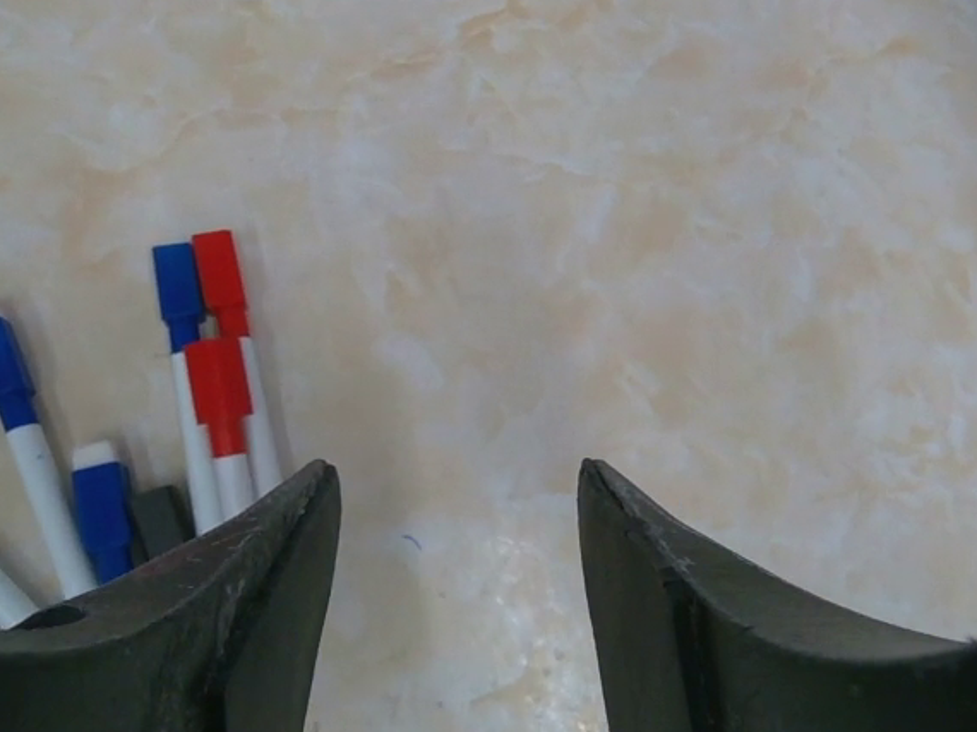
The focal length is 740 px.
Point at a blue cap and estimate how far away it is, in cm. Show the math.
Location: (175, 273)
Edges: (169, 243), (188, 341)
Size in the image = √((188 - 169)² + (341 - 243)²) = 100 px
Actual size ≈ 3.0 cm
Depth = focal length × actual size / size in the image = 740 × 3.0 / 100 = 22.2 cm
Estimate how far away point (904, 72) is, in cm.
31.0
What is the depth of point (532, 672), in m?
0.232
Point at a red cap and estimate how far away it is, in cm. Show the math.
Location: (216, 252)
Edges: (211, 233), (232, 335)
Size in the image = √((232 - 211)² + (335 - 233)²) = 104 px
Actual size ≈ 3.2 cm
Depth = focal length × actual size / size in the image = 740 × 3.2 / 104 = 22.8 cm
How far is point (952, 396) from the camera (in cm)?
28.2
